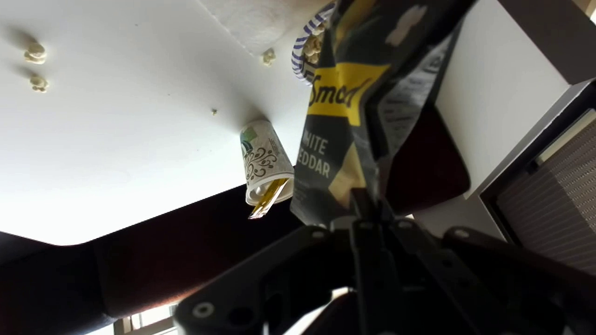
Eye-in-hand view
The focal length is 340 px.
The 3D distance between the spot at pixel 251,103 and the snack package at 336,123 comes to 15.3 in.
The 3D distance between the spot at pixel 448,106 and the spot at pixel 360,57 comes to 42.2 in.
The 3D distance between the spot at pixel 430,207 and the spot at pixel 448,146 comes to 8.5 in.
